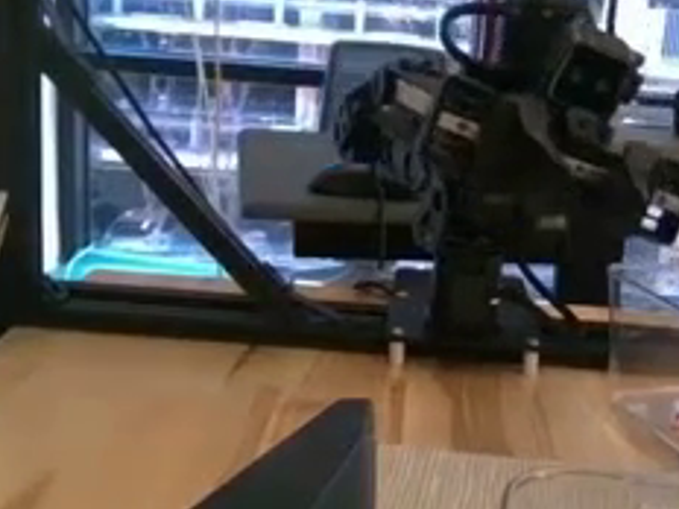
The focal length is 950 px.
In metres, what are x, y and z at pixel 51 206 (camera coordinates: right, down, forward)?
(-0.234, -0.039, 0.818)

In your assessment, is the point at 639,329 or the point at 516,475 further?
the point at 639,329

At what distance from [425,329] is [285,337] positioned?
11.2 centimetres

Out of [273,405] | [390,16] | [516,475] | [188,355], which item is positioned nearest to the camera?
[516,475]

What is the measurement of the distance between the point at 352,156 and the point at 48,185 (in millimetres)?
277

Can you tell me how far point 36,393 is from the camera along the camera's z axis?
2.158 ft

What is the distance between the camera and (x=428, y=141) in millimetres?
600

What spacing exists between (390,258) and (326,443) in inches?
35.29

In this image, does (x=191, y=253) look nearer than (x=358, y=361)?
No

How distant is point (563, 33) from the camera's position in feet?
1.964

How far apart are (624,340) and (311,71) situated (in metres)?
2.939

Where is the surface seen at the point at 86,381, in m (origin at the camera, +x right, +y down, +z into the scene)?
(-0.173, 0.089, 0.684)

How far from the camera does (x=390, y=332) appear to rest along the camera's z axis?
2.478ft

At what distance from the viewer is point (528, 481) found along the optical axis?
557 millimetres

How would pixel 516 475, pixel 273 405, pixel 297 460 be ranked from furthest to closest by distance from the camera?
pixel 273 405 → pixel 516 475 → pixel 297 460

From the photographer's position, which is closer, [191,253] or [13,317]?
[13,317]

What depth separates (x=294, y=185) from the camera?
3.461ft

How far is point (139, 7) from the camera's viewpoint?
11.859ft

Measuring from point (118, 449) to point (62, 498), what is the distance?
0.213ft

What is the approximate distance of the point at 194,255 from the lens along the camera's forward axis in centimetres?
88.9

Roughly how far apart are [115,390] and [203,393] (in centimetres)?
5.9

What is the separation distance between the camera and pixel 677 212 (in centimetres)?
60.8

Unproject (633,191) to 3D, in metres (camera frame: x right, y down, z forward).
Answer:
(0.187, -0.040, 0.585)
